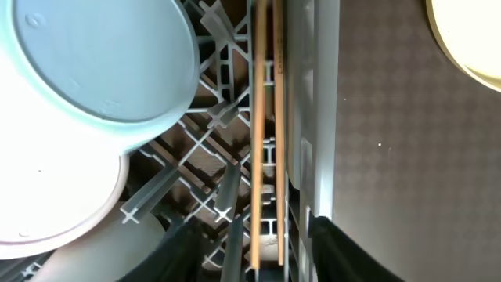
[request] The thin wooden chopstick at (258, 114): how far in front of the fingers, along the direction the hand points?
A: 20.0 cm B: 5.9 cm C: 10.8 cm D: 3.2 cm
[reply] C: 10.8 cm
[request] how much to move the arm left or right and up or down so it lines up with the thin wooden chopstick at (258, 114)
[reply] right 0.5 cm, then up 0.7 cm
